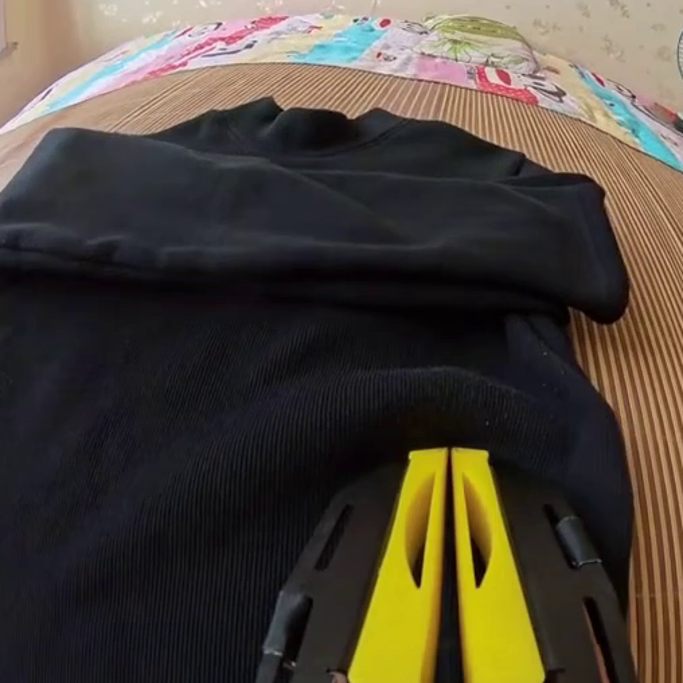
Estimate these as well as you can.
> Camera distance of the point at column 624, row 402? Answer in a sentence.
The point at column 624, row 402 is at a depth of 192 millimetres.
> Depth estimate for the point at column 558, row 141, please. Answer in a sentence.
As far as I can tell, the point at column 558, row 141 is 478 millimetres from the camera.
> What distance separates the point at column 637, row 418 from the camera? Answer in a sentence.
The point at column 637, row 418 lies at roughly 184 millimetres from the camera.
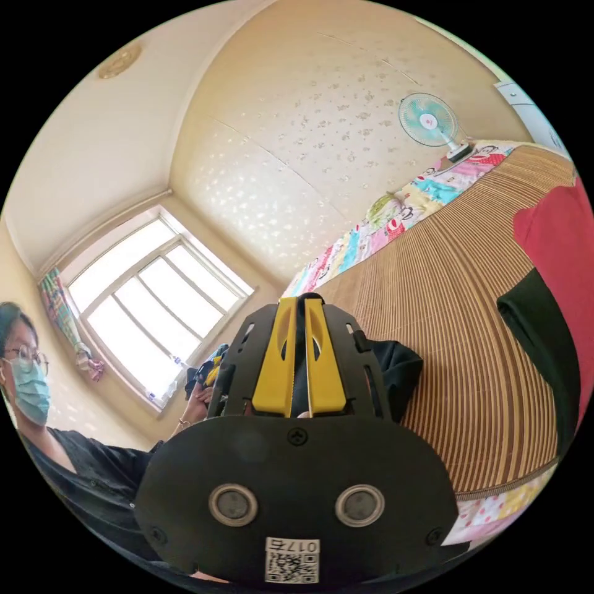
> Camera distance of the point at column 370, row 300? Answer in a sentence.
The point at column 370, row 300 is at a depth of 595 millimetres.
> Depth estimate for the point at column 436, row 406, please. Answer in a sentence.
As far as I can tell, the point at column 436, row 406 is 193 millimetres from the camera.
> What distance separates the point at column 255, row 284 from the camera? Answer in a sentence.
The point at column 255, row 284 lies at roughly 2518 millimetres from the camera.
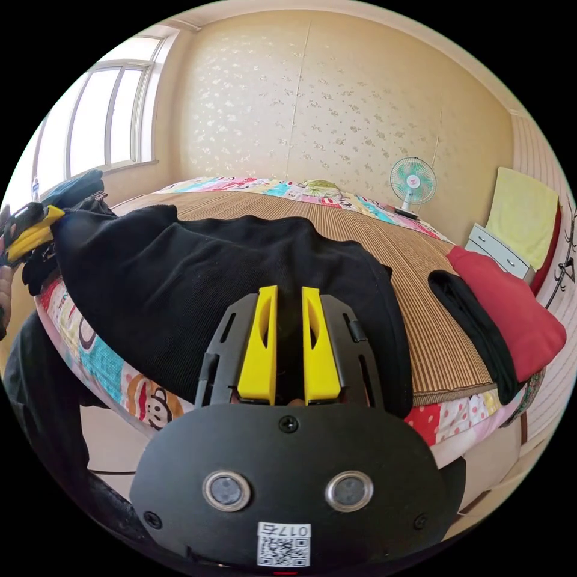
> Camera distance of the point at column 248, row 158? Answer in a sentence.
The point at column 248, row 158 is at a depth of 1389 millimetres.
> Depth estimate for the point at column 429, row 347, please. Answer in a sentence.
As far as I can tell, the point at column 429, row 347 is 188 millimetres from the camera.
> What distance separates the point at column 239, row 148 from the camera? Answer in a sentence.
The point at column 239, row 148 lies at roughly 1316 millimetres from the camera.
